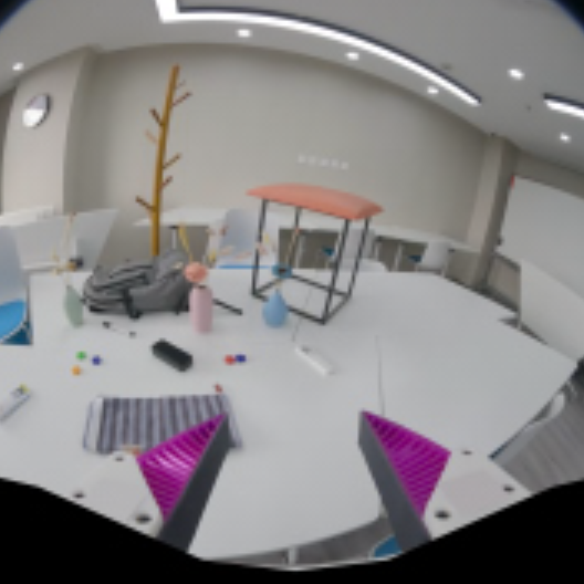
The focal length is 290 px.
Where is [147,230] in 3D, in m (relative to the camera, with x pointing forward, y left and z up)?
(2.726, 1.504, 0.657)

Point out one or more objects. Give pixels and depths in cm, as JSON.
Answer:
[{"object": "wooden coat stand", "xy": [164, 144], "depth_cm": 121.4}, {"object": "striped grey towel", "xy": [150, 426], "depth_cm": 54.1}, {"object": "white table", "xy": [340, 369], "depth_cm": 86.2}]

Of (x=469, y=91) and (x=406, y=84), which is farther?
(x=406, y=84)

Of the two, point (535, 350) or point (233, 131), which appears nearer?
point (535, 350)

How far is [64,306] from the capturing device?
0.749 metres

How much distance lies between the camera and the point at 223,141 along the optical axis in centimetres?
256.3

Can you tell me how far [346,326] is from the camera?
1120 mm

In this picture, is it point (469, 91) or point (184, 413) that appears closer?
point (184, 413)

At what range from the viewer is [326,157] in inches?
115.89

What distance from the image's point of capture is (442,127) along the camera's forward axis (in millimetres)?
3123

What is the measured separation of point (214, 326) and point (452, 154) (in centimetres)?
409.0

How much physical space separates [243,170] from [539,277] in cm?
354.9

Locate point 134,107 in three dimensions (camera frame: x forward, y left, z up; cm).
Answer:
(208.4, 154.7, 184.0)

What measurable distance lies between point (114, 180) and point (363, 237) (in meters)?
2.557

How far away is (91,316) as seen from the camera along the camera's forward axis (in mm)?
876

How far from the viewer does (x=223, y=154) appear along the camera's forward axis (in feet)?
8.633

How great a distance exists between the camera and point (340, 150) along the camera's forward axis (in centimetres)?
294.7

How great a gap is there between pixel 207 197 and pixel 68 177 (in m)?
1.512
